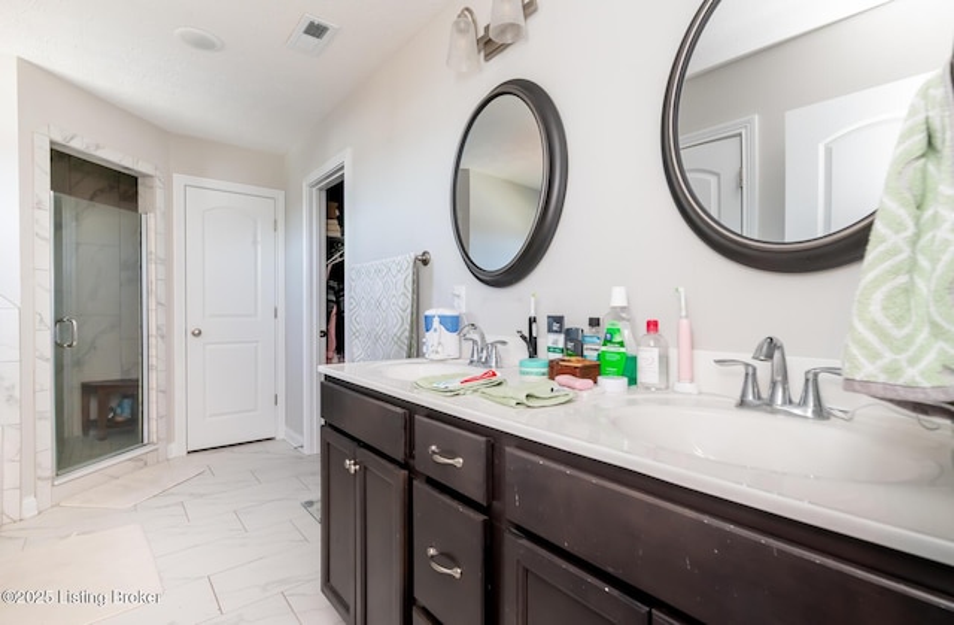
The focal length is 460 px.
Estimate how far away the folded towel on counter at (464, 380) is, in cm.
113.7
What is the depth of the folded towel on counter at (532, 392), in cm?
96.7
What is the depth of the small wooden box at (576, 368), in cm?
115.2
